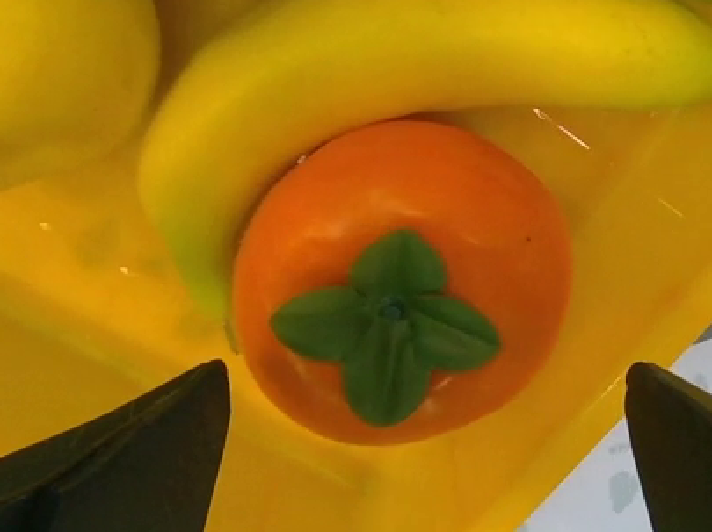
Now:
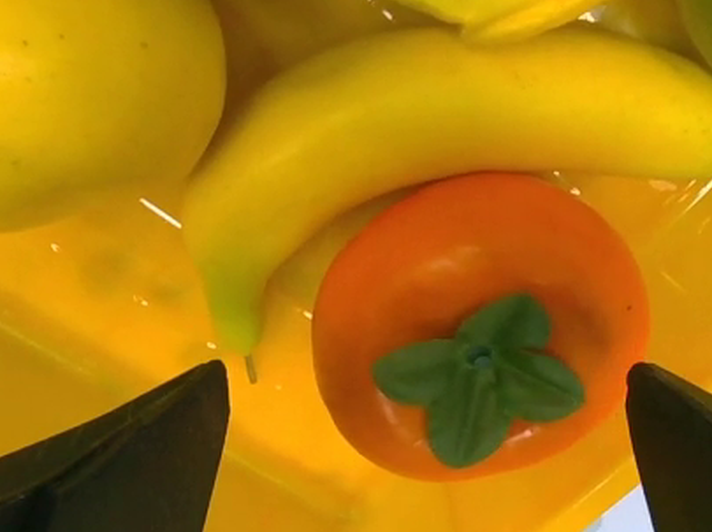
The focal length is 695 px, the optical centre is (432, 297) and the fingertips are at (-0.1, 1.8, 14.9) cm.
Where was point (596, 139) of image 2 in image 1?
[532, 64]
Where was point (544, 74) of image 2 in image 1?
out of view
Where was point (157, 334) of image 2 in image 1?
[151, 308]
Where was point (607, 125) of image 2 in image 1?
[540, 48]
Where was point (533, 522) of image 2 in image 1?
[518, 471]
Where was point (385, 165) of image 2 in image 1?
[317, 107]
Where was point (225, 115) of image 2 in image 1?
[170, 72]
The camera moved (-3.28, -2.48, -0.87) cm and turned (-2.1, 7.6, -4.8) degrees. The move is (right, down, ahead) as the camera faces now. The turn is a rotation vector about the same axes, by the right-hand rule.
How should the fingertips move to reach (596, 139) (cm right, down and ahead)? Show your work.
In image 1: (532, 64)
Lens distortion: small
Without the rotation = (532, 64) rotated by (2.1, -7.6, 4.8) degrees = (460, 44)
Shift in x = 460 - 596 = -136 px
Pixels from centre = 460 - 432 = 28 px
Depth = (focal length * move right - pixels from centre * move ahead) / shift = (695 * (-3.28) - 28 * (-0.87)) / (-136) = (-2279.6 - (-24.36)) / (-136) = -2255.24 / (-136) = 16.6 cm
Right of the camera = (x - centre x) * depth / focal length = (596 - 432) * 16.6 / 695 = 3.9 cm
Down from the camera = (y - centre y) * depth / focal length = (139 - 297) * 16.6 / 695 = -3.8 cm
From the fingertips = (right, down, depth) - fingertips = (3.9, -3.8, 16.6) - (-0.1, 1.8, 14.9) = (4.0, -5.6, 1.7) cm
If I closed now, would that point be between the fingertips? no
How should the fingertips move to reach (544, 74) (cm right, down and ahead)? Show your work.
In image 1: out of view, so can't triangulate
Depth by eye: about 16.0 cm
Right of the camera = (x - centre x) * depth / focal length = (544 - 432) * 16.0 / 695 = 2.6 cm
Down from the camera = (y - centre y) * depth / focal length = (74 - 297) * 16.0 / 695 = -5.1 cm
From the fingertips = (right, down, depth) - fingertips = (2.6, -5.1, 16.0) - (-0.1, 1.8, 14.9) = (2.7, -6.9, 1.1) cm
If I closed now, would that point be between the fingertips? no
